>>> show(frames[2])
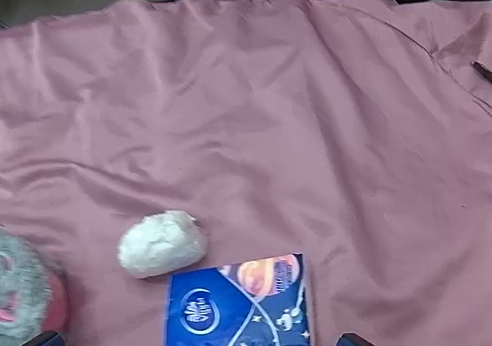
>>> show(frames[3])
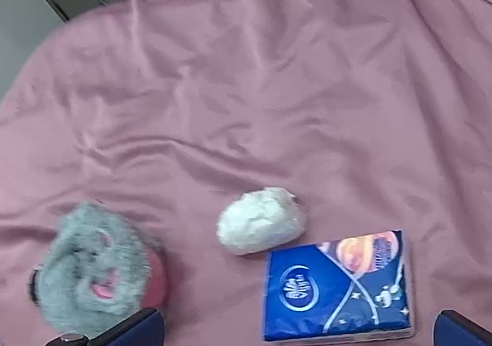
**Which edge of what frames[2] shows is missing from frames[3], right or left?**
right

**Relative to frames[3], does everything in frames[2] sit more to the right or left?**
left

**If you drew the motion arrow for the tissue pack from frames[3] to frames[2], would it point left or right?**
left

